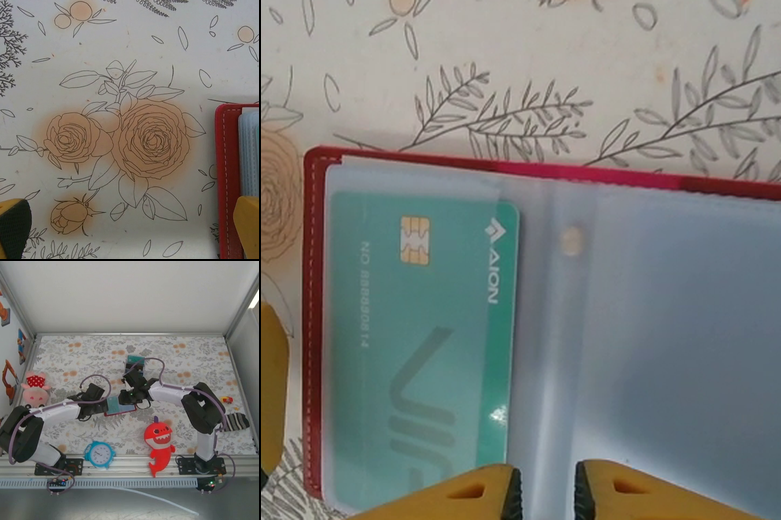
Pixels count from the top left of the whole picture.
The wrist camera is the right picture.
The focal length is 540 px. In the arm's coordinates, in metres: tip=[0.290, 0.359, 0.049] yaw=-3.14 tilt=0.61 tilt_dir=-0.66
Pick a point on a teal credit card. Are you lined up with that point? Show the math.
Teal credit card: at (422, 356)
Where the gripper would land, going straight down: (609, 439)
Offset right in the picture ≈ -0.044 m
Offset up in the picture ≈ 0.016 m
Picture right, in the arm's axes = (cos(yaw), sin(yaw)) = (cos(-3.14), sin(-3.14)) = (-1.000, -0.002)
Picture up, in the arm's axes = (-sin(yaw), cos(yaw)) = (0.002, -1.000)
Move = offset right · picture right + offset up · picture up = -0.044 · (-1.000, -0.002) + 0.016 · (0.002, -1.000) = (0.044, -0.016) m
New position = tip + move = (0.290, 0.359) + (0.044, -0.016) = (0.334, 0.343) m
Length of the move = √(0.044² + (-0.016)²) = 0.047 m
Lined up (within 0.02 m)? 0.047 ≥ 0.02, so no
